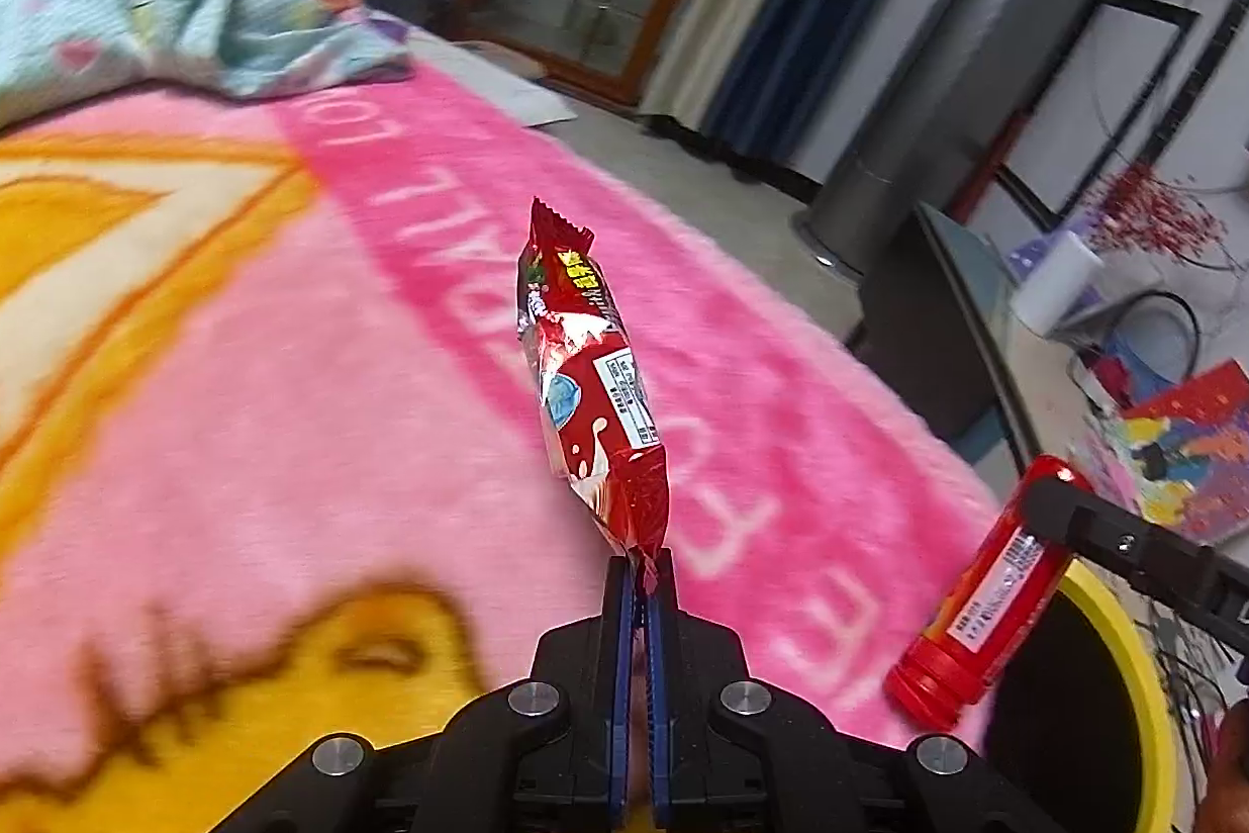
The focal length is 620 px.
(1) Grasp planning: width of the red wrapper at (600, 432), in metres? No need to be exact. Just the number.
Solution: 0.02
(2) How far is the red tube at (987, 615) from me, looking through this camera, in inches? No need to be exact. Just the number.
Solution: 7
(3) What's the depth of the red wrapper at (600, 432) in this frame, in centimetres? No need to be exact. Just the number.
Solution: 13
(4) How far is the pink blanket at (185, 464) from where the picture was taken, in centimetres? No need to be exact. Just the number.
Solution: 14
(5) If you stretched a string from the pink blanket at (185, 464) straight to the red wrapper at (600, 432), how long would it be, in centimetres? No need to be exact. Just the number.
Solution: 12
